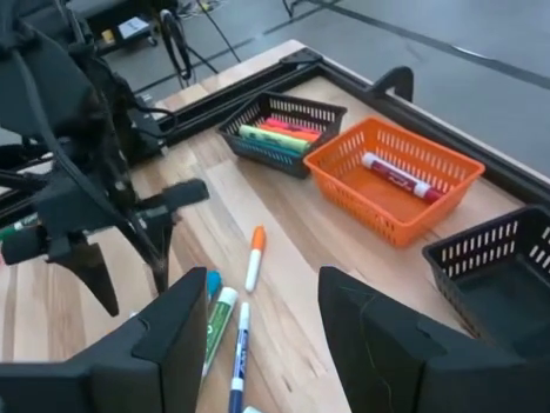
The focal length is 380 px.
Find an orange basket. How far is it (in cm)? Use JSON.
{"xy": [364, 205], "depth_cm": 39.3}
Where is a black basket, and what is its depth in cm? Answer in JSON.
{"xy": [315, 115], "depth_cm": 54.3}
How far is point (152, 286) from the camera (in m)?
0.457
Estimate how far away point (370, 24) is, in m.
2.639
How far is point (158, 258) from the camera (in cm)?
33.3
